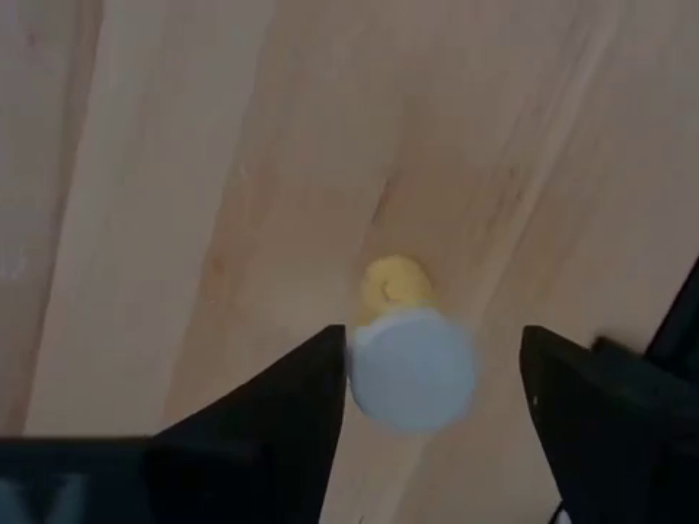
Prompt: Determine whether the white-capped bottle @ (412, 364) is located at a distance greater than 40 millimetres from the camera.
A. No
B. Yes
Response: B. Yes

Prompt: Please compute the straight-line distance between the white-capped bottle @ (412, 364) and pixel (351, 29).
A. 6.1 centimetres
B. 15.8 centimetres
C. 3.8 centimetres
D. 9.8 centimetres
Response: D. 9.8 centimetres

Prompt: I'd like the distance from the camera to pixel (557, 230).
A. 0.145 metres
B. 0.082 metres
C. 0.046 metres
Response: A. 0.145 metres

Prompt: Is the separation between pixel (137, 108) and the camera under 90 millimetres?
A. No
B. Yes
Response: A. No

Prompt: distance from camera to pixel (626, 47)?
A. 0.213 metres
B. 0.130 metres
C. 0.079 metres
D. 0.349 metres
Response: B. 0.130 metres

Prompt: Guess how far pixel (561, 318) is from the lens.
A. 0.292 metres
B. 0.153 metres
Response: B. 0.153 metres

